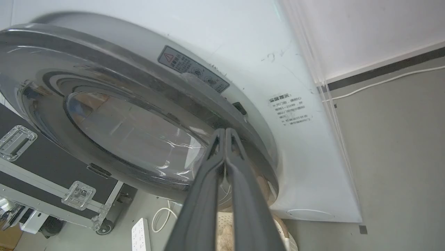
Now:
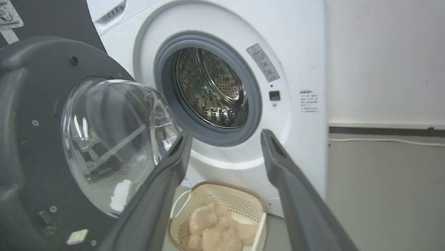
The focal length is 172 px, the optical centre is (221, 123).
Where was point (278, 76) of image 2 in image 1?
[226, 84]
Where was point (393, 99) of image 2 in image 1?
[396, 25]
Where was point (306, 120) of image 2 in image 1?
[297, 134]
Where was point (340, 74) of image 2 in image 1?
[321, 19]
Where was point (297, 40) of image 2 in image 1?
[220, 17]
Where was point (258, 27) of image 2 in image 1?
[143, 21]
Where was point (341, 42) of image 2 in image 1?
out of view
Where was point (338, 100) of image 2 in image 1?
[329, 51]
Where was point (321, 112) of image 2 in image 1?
[317, 118]
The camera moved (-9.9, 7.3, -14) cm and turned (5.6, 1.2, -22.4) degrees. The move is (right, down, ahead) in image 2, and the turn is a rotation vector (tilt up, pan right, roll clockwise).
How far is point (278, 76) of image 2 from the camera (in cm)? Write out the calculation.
Same point in image 1: (226, 84)
Lens distortion: small
Corrected for the turn = (226, 84) rotated by (-5.6, -1.2, 22.4) degrees = (233, 105)
Parallax in x = 233 - 278 = -45 px
Pixels from centre = 233 - 221 = 12 px
Depth = (focal length * move right - pixels from centre * move ahead) / parallax = (172 * (-9.9) - 12 * (-14)) / (-45) = (-1702.8 - (-168)) / (-45) = -1534.8 / (-45) = 34.1 cm
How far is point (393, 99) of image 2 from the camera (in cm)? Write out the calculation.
Same point in image 1: (396, 25)
Lens distortion: too large to triangulate
Depth by eye ~ 69.9 cm
